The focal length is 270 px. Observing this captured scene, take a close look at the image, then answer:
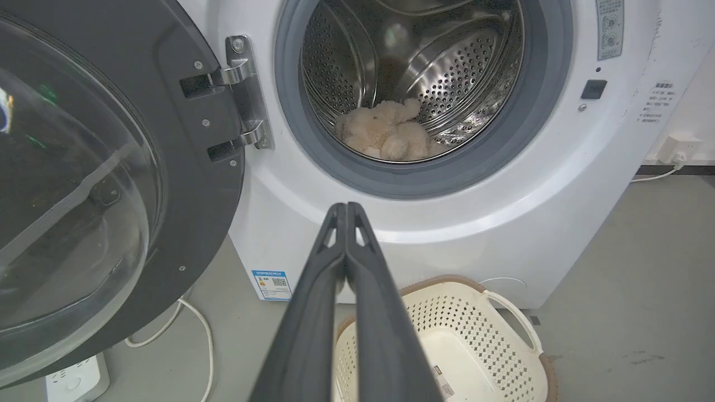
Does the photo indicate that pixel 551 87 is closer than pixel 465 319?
Yes

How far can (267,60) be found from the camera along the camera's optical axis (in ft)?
1.054

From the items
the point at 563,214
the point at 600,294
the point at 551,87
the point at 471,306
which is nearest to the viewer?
the point at 551,87

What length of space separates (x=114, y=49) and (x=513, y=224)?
1.701ft

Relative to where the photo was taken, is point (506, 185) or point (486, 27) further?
point (486, 27)

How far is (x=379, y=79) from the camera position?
68.5 cm

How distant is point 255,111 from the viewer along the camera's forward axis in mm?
352

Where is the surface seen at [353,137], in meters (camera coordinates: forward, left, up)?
(0.535, -0.001, 0.113)

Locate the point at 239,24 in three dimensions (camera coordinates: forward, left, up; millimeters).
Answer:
(298, 126, 190)

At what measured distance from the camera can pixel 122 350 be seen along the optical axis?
1.891 feet

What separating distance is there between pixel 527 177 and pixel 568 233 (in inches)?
5.15

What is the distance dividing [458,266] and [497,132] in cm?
24.2

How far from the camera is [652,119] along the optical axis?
301 mm

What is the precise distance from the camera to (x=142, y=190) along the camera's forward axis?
271 mm

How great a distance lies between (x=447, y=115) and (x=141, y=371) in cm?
88.2

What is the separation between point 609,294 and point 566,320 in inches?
5.87

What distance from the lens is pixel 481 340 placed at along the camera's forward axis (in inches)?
19.74

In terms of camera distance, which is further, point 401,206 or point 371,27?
point 371,27

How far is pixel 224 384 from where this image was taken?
51.7 centimetres

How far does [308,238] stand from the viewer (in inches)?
18.70

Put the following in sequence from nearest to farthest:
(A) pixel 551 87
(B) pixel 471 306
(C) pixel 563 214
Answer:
(A) pixel 551 87 → (C) pixel 563 214 → (B) pixel 471 306

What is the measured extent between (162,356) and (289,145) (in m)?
0.550

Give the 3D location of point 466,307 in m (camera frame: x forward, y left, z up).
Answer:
(0.511, -0.216, -0.216)
